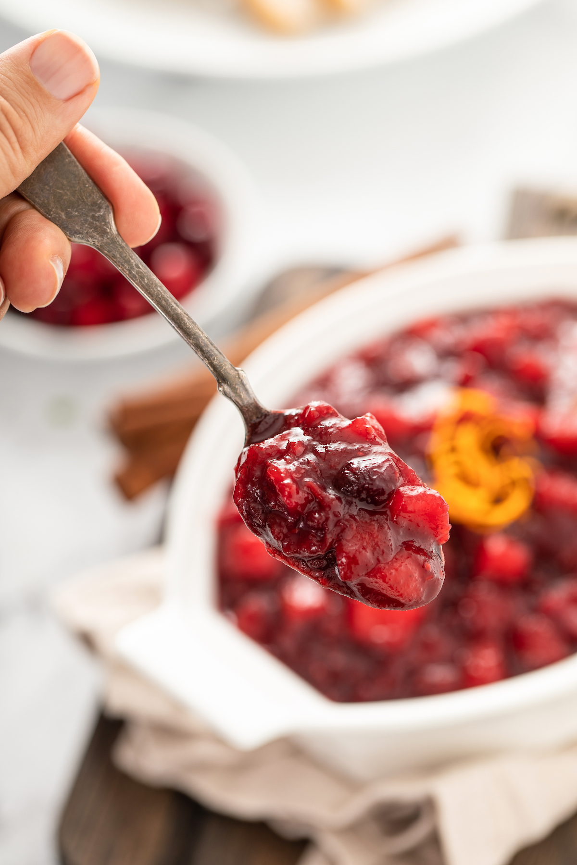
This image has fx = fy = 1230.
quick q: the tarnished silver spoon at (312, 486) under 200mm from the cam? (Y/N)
N.
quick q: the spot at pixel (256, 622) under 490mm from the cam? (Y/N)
Y.
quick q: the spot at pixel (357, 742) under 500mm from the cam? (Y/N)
Y.
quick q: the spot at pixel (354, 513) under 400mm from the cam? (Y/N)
Y.
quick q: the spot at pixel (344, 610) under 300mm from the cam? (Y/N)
N.
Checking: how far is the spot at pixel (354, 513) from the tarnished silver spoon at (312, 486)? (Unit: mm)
10mm.
